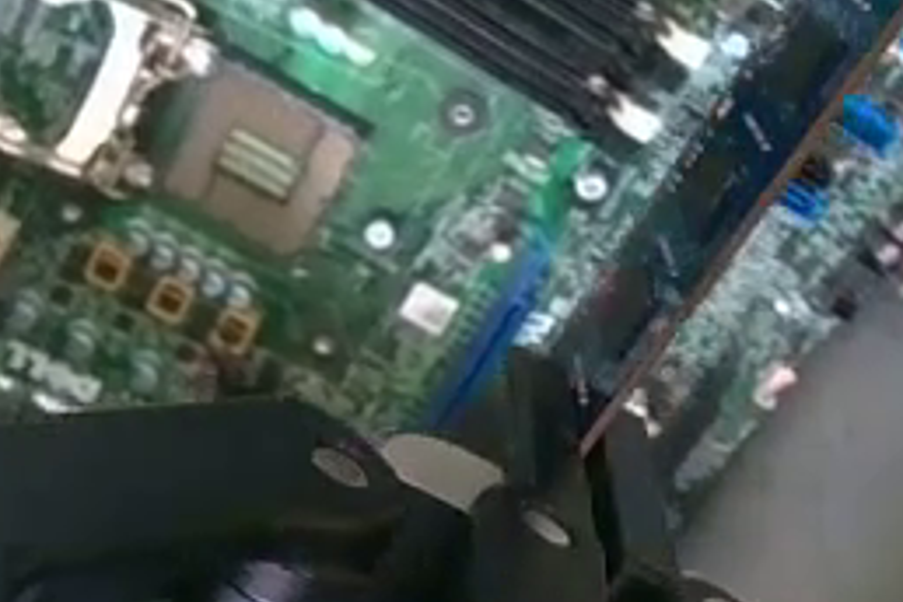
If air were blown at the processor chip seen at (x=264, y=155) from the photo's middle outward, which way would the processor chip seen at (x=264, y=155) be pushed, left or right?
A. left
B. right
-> A.
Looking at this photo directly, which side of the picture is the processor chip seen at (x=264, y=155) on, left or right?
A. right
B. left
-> B.
